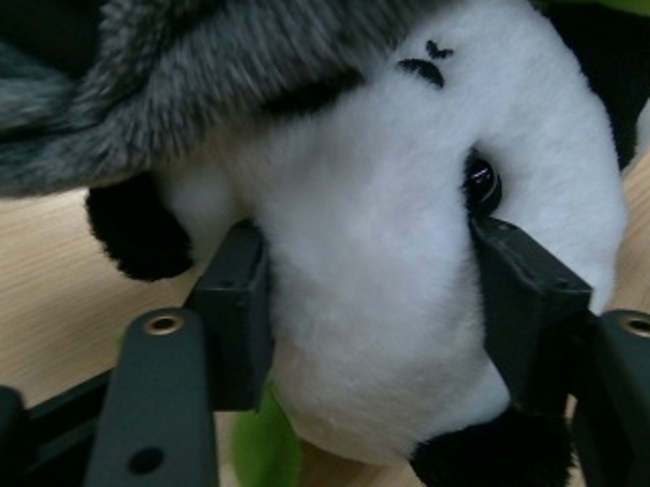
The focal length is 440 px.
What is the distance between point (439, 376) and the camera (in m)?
0.091

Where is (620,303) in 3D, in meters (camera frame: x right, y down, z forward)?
(0.133, 0.027, 0.196)

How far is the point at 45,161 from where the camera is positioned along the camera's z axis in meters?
0.082

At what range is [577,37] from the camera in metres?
0.104

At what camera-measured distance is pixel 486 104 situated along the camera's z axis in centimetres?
9.8

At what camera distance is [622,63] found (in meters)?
0.105

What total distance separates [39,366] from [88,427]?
9.3cm

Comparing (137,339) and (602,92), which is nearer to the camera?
(137,339)

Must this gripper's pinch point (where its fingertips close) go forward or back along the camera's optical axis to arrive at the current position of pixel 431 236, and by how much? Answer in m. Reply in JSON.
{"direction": "back", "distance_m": 0.021}

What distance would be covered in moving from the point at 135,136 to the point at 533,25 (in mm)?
88

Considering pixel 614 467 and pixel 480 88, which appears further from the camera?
pixel 480 88

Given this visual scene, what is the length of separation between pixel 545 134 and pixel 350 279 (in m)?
0.056

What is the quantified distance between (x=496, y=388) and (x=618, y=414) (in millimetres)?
36

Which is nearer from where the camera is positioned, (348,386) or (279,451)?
(348,386)

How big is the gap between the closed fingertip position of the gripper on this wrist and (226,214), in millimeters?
37

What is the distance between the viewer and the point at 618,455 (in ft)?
0.197

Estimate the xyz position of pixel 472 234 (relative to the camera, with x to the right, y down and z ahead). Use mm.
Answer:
(30, -2, 90)

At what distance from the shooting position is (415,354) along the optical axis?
3.71 inches

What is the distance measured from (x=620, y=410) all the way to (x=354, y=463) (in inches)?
3.79

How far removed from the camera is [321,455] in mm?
136

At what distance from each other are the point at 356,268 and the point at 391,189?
0.019 metres

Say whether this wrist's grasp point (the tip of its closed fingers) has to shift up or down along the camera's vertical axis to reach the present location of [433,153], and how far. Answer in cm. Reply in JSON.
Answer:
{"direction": "up", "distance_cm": 2.2}

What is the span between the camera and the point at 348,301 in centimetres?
10.0

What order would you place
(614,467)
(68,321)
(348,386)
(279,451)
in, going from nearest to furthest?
(614,467)
(348,386)
(279,451)
(68,321)

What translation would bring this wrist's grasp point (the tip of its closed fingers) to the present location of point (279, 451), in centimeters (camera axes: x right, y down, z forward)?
(-2.3, 5.5, 0.9)

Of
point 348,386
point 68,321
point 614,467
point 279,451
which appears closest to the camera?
point 614,467

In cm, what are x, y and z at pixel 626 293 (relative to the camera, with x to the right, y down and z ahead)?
(13.9, 2.3, 20.1)
